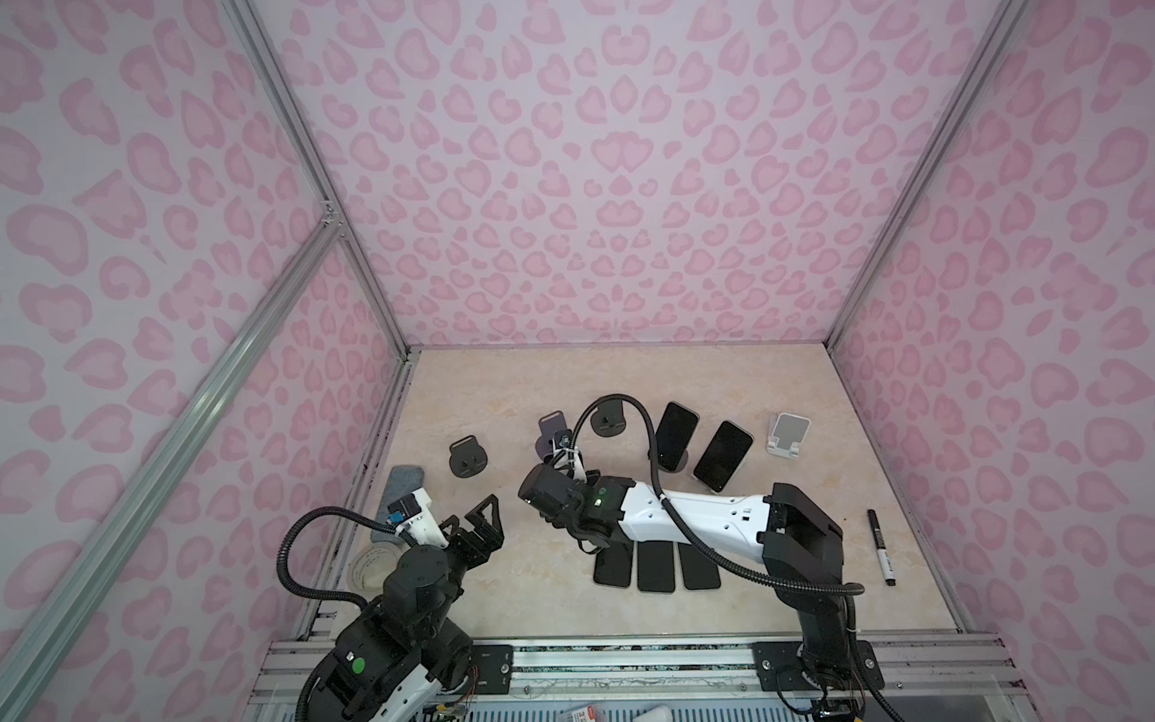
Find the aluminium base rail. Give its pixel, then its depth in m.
(580, 667), 0.761 m
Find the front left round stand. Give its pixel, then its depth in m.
(467, 459), 0.961 m
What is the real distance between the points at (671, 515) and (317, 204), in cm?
90.8
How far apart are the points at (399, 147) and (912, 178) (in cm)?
102.2
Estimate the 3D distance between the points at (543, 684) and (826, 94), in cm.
113.6
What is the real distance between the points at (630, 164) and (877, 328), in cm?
71.4
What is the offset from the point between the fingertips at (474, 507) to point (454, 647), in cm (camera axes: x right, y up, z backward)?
-0.8, -17.8, 8.3
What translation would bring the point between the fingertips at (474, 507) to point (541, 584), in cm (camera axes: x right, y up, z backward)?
9.5, -17.3, -10.8
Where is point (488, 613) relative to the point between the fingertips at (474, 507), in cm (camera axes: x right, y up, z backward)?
0.3, -21.2, -7.8
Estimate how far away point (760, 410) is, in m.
1.098
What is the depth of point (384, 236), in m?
1.006
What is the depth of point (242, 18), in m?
0.686
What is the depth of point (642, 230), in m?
1.015
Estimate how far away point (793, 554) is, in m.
0.452
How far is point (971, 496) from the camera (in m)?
0.842
